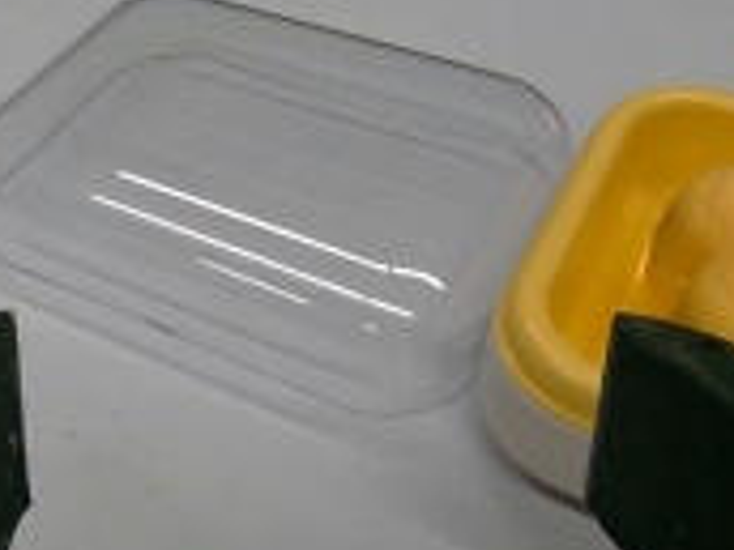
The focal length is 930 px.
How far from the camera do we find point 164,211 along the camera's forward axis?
22.8 cm

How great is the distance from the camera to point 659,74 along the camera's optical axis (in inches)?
10.96

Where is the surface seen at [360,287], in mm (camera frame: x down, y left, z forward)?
(3, 2, 215)

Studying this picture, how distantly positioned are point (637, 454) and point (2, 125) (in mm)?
207

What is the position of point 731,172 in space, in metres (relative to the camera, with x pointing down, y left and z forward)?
(-0.018, -0.064, 0.178)

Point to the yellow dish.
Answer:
(582, 283)

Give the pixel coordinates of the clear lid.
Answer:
(279,189)

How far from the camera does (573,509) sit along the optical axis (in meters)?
0.179

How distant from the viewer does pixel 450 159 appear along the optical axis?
0.247 meters

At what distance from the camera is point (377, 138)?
0.253m

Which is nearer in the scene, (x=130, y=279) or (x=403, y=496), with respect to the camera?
(x=403, y=496)

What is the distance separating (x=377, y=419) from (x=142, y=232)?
77mm

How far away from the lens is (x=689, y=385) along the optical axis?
0.090 meters

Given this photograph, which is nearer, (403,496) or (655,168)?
(403,496)

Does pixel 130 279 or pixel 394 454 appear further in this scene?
pixel 130 279

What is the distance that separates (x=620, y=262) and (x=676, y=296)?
0.033 meters

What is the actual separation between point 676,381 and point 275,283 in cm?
13.3

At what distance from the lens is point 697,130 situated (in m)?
0.210

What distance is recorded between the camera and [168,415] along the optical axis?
0.186 m
